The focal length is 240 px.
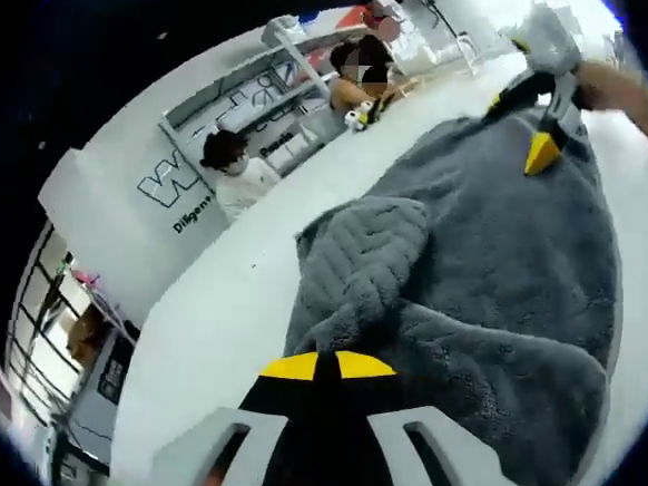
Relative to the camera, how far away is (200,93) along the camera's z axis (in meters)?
1.693

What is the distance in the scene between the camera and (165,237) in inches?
83.11

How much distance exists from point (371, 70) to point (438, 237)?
163.8 cm

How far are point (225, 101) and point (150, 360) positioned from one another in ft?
9.175

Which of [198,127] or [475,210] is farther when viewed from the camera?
[198,127]

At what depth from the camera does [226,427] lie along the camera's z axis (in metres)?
0.051

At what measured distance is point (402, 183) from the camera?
0.288 m

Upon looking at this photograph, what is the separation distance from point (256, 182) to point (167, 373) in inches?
47.32

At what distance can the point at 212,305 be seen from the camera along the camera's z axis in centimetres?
37.9

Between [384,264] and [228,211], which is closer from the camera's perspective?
[384,264]

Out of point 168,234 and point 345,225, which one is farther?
point 168,234

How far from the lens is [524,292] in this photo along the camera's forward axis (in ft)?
0.331

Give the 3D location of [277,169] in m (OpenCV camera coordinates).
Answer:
(-0.465, -0.736, 2.273)

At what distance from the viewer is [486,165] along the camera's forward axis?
21.0 cm

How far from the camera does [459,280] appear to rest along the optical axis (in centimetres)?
14.2

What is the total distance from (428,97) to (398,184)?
705 mm

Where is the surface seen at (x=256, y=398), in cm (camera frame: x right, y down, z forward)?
(-2.4, 5.4, 6.7)

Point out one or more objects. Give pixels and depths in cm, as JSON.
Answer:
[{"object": "grey towel", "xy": [499, 282], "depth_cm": 11.9}, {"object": "white table", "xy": [221, 327], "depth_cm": 29.9}]
